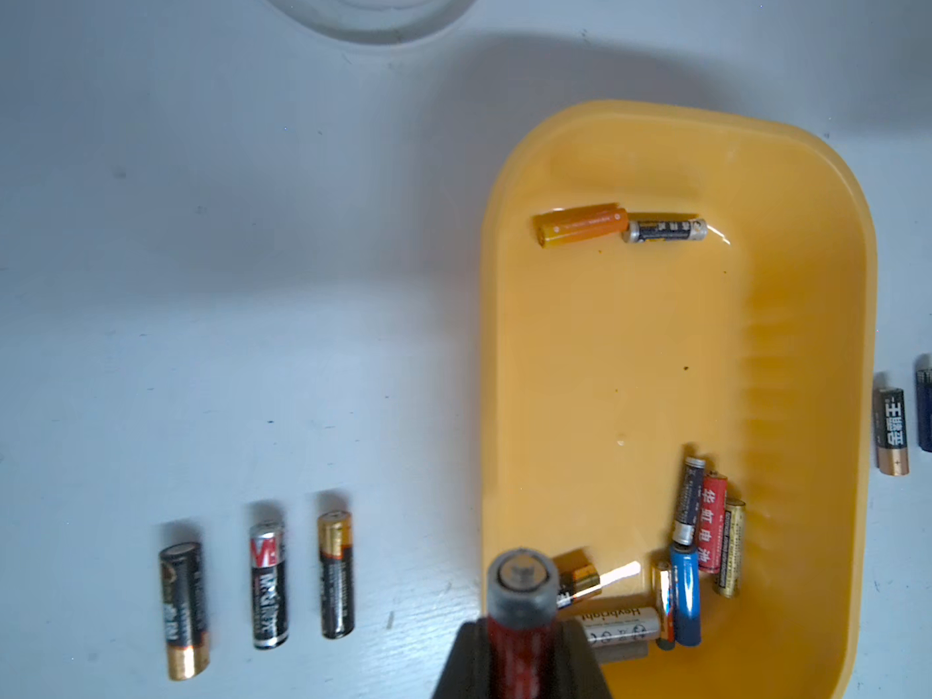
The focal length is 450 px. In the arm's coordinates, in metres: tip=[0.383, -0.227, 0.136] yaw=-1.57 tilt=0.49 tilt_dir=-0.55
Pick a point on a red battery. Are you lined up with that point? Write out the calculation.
Red battery: pixel (519, 675)
Where the gripper would land: (523, 638)
Offset right in the picture ≈ -0.004 m
Offset up in the picture ≈ 0.002 m
Picture right, in the arm's axes = (cos(yaw), sin(yaw)) = (cos(-1.57), sin(-1.57)) = (0.001, -1.000)
Picture up, in the arm's axes = (-sin(yaw), cos(yaw)) = (1.000, 0.001)
Move = offset right × picture right + offset up × picture up = -0.004 × (0.001, -1.000) + 0.002 × (1.000, 0.001) = (0.002, 0.004) m
Target = tip + move = (0.383, -0.227) + (0.002, 0.004) = (0.385, -0.223) m
Distance to move = √(0.002² + 0.004²) = 0.004 m
Lined up (within 0.02 m)? 0.004 < 0.02, so yes
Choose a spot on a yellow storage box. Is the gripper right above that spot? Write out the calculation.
Yellow storage box: pixel (616, 353)
Where the gripper would land: (523, 638)
Offset right in the picture ≈ 0.082 m
Offset up in the picture ≈ 0.059 m
Picture right, in the arm's axes = (cos(yaw), sin(yaw)) = (cos(-1.57), sin(-1.57)) = (0.001, -1.000)
Picture up, in the arm's axes = (-sin(yaw), cos(yaw)) = (1.000, 0.001)
Move = offset right × picture right + offset up × picture up = 0.082 × (0.001, -1.000) + 0.059 × (1.000, 0.001) = (0.059, -0.082) m
Target = tip + move = (0.383, -0.227) + (0.059, -0.082) = (0.442, -0.309) m
Distance to move = √(0.059² + (-0.082)²) = 0.101 m
Lined up (within 0.02 m)? 0.101 ≥ 0.02, so no
